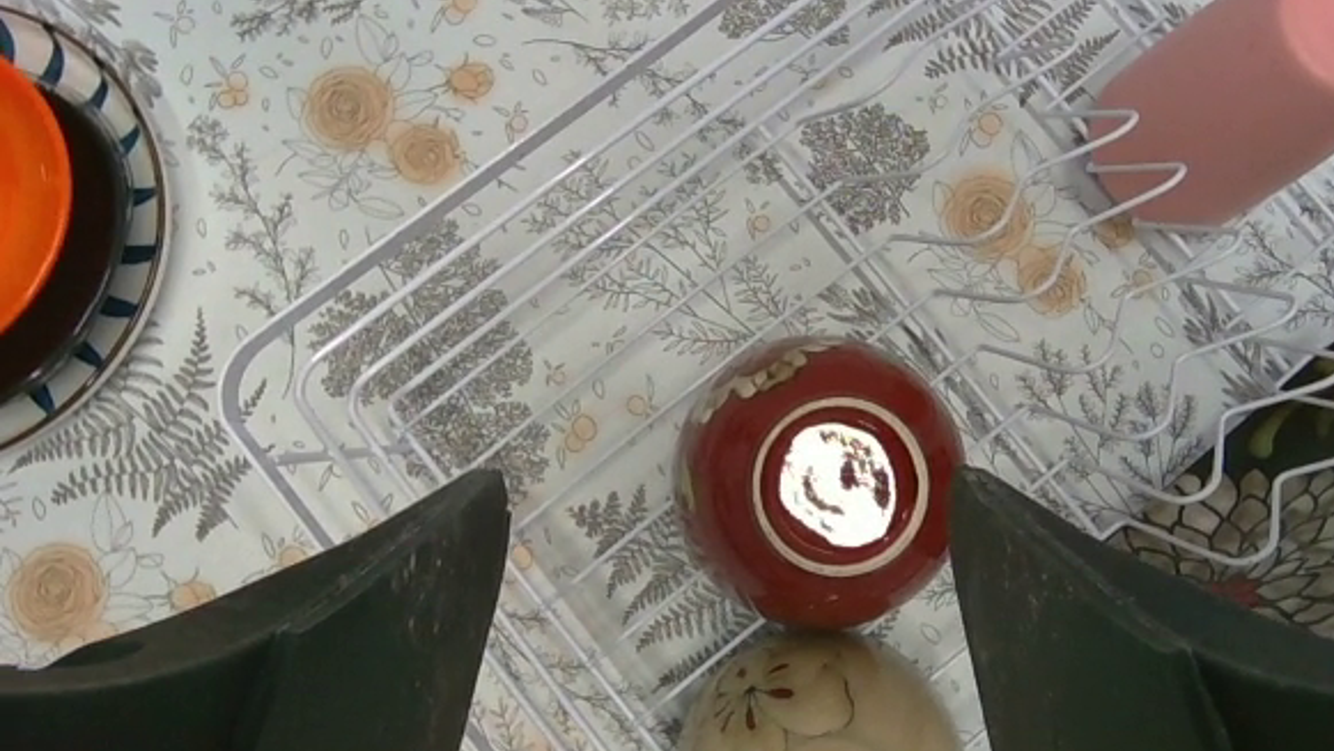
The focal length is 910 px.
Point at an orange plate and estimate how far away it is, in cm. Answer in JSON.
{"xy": [33, 145], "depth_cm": 35.8}
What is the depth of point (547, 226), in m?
0.397
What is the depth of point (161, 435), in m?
0.380
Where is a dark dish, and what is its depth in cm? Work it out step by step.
Location: (53, 322)
Endpoints: (45, 380), (92, 120)
Apparent size = sqrt((92 - 45)^2 + (380 - 120)^2) = 264 px
True size ≈ 10.7 cm
Distance = focal length * true size / apparent size = 910 * 10.7 / 264 = 36.9 cm
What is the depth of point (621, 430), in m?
0.386
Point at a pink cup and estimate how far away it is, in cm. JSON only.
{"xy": [1289, 65], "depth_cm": 27.8}
